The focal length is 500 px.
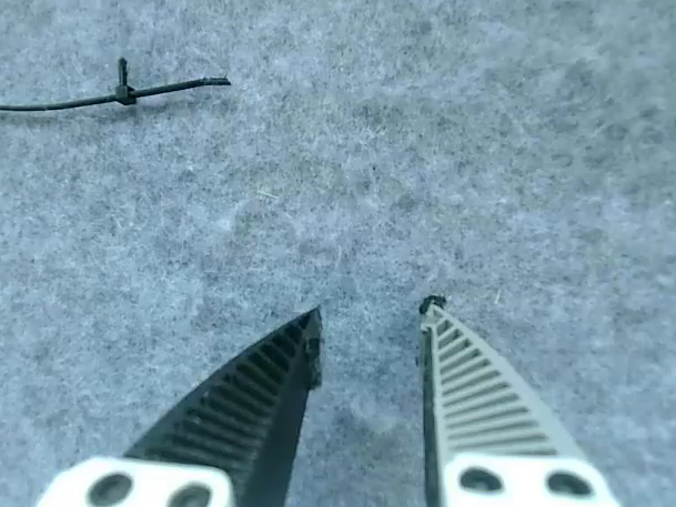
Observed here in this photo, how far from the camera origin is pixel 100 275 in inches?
6.13

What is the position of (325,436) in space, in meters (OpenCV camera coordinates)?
(-0.003, 0.050, 0.137)

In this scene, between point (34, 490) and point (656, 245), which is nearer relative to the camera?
point (656, 245)

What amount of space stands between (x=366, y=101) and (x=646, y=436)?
10.6cm

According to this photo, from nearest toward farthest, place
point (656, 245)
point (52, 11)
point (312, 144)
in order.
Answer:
point (656, 245), point (312, 144), point (52, 11)

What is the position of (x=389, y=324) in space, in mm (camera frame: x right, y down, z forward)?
(14, 19, 133)

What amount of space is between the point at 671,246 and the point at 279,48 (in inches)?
4.39

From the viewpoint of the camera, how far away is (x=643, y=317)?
4.63 inches

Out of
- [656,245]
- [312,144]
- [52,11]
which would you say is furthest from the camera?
[52,11]

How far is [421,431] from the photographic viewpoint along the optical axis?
130mm

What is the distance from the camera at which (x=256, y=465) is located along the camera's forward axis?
8.6cm

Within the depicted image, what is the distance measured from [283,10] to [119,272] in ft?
0.299

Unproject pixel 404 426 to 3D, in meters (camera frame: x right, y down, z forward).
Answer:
(0.017, 0.045, 0.132)

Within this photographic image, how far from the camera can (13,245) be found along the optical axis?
0.539 ft

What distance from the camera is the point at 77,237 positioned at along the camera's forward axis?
158mm

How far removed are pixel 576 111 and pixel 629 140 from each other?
1.4cm

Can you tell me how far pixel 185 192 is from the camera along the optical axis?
0.148 m

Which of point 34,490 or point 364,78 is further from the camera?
point 34,490

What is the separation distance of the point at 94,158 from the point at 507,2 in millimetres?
127

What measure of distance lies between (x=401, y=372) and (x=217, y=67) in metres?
0.101

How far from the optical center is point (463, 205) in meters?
0.128

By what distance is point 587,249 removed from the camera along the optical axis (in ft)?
0.396

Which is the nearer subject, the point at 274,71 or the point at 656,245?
the point at 656,245
